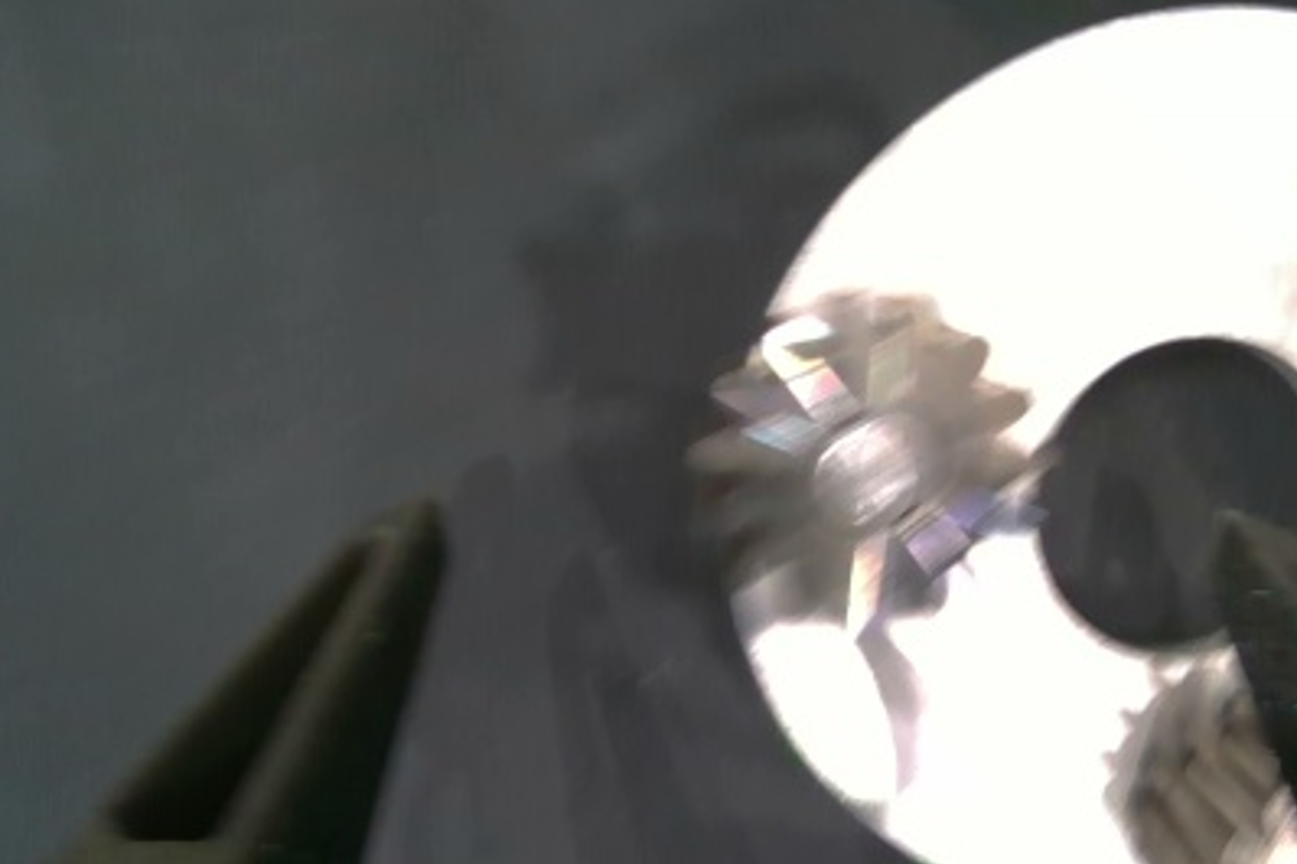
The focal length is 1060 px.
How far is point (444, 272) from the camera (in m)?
0.152
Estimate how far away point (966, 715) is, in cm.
16.8
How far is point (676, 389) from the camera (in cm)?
15.8
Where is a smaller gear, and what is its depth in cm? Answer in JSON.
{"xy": [858, 467], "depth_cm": 13.8}
